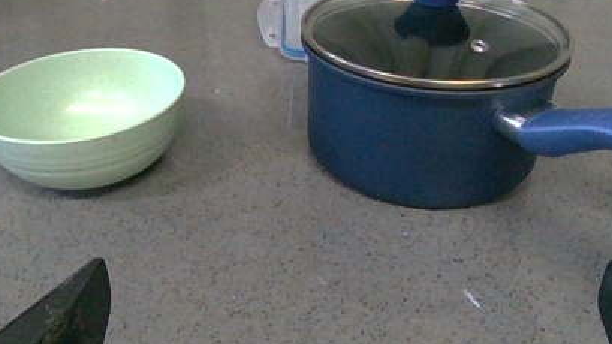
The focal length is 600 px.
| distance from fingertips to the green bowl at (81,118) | 15.0 in |
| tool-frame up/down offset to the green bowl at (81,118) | 5.4 in down |
